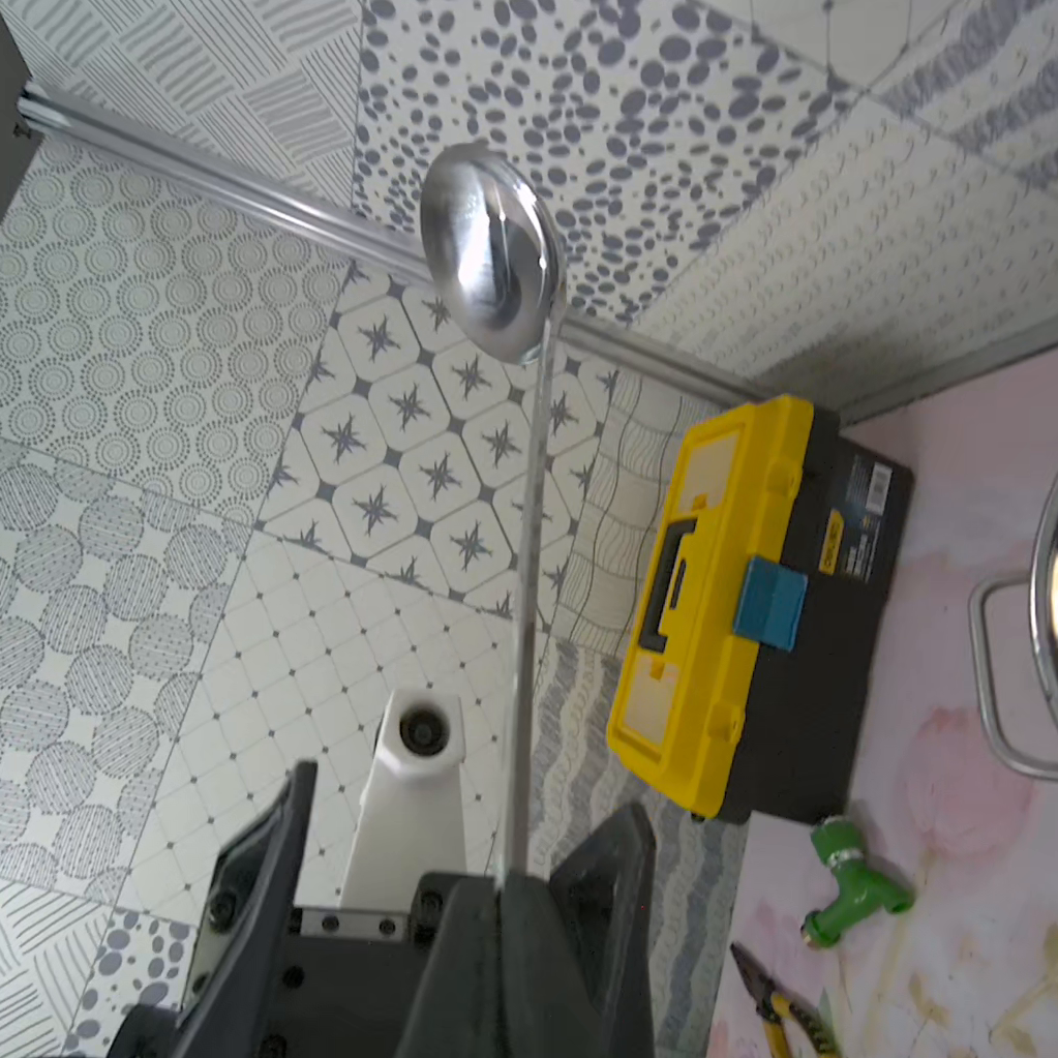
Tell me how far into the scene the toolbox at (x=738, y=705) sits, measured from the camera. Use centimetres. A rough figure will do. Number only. 60
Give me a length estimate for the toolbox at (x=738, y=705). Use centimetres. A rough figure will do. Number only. 35
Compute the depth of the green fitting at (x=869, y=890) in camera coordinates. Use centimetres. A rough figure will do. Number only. 55
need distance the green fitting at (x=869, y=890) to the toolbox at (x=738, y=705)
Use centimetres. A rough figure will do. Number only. 16
